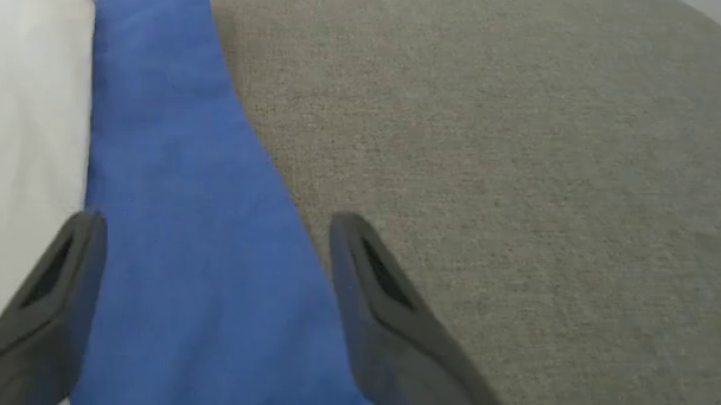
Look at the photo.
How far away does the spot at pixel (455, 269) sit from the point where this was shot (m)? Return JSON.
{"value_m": 0.202}
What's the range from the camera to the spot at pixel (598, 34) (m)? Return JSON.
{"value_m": 0.343}
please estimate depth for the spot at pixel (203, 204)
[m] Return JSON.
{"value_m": 0.190}
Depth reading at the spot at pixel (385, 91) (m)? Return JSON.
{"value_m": 0.265}
